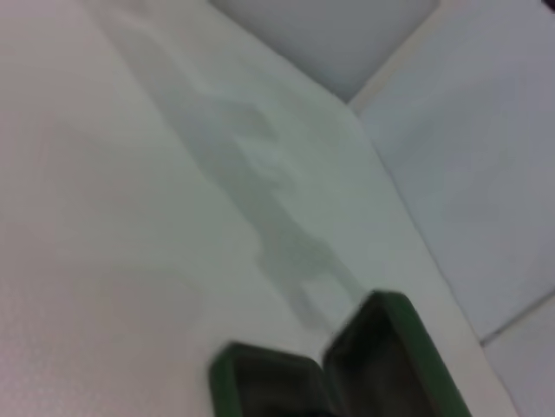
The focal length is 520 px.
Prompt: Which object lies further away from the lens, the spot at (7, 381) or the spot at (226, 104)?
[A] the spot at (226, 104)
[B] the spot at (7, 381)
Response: [A] the spot at (226, 104)

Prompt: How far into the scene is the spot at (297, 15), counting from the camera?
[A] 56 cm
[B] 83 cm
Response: [A] 56 cm

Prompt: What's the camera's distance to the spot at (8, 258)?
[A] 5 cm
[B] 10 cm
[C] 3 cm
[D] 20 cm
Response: [D] 20 cm

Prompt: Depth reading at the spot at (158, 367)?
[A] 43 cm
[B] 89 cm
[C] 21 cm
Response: [C] 21 cm

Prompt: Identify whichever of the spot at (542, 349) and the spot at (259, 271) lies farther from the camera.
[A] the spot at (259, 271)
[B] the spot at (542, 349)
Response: [B] the spot at (542, 349)

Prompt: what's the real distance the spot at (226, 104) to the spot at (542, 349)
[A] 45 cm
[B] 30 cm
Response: [B] 30 cm

